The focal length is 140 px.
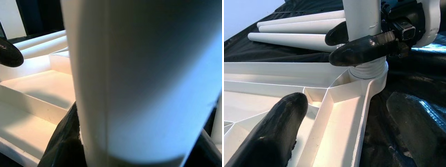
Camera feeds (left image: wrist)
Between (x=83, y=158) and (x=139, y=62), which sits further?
(x=83, y=158)

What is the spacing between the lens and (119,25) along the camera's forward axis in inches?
1.59

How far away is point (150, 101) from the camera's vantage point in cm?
4.9

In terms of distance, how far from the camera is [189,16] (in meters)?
0.040

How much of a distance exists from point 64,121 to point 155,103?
45mm

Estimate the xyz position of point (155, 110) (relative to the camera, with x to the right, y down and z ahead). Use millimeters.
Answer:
(16, 10, 50)

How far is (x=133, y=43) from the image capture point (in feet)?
0.138

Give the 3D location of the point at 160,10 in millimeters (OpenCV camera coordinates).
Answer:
(14, -19, 39)

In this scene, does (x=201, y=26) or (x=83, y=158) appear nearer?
(x=201, y=26)

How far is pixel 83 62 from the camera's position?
0.049 meters

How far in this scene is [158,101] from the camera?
49 millimetres

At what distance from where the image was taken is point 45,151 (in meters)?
0.062

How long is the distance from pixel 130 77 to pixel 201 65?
0.024 metres

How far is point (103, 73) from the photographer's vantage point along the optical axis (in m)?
0.047

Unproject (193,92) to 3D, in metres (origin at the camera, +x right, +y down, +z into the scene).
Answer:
(0.029, 0.004, 0.049)

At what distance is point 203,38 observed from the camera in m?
0.043

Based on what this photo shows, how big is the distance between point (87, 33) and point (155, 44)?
0.022m

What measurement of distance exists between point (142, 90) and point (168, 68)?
1.1 cm

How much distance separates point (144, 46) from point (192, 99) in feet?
0.090
